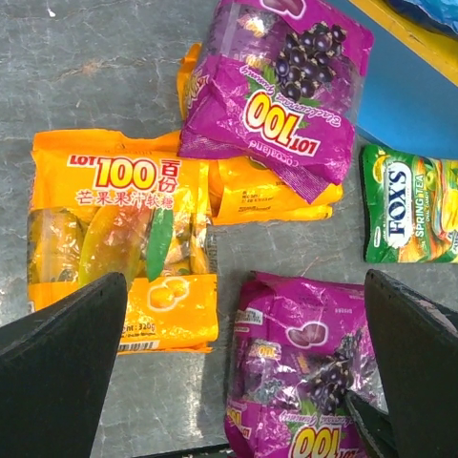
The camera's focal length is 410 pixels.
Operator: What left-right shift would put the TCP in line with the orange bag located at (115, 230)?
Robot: Left by 8.9 cm.
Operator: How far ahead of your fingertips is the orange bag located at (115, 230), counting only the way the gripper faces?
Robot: 10.1 cm.
